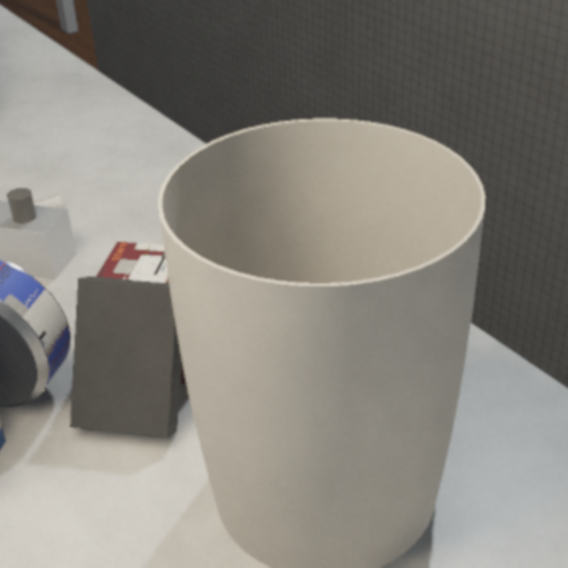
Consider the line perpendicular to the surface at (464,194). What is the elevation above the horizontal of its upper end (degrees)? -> 0 degrees
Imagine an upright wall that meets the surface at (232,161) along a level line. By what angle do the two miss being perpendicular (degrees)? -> 90 degrees
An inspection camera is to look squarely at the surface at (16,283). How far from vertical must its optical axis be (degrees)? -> 34 degrees
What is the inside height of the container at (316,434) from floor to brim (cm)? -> 17 cm
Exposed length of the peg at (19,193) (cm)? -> 2 cm
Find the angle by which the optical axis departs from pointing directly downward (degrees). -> 54 degrees
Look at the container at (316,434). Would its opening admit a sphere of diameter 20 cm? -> nope
